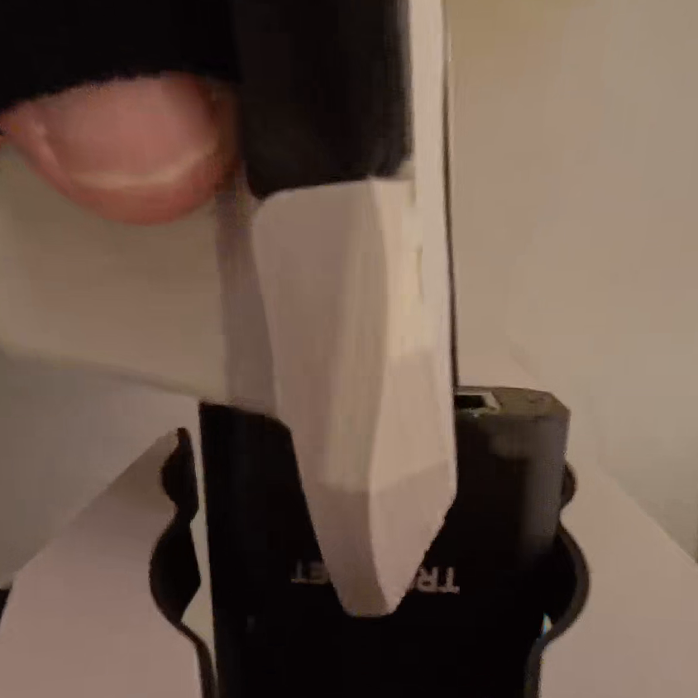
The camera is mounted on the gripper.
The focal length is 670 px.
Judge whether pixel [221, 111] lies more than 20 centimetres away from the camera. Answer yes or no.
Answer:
No
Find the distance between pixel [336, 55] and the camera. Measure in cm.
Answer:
~6.2 centimetres
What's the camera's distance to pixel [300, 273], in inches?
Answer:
~2.6 inches
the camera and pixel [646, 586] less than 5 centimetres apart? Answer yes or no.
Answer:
No
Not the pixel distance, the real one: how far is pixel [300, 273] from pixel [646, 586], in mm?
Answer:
~62 millimetres
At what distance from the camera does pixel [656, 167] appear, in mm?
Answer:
~371 millimetres
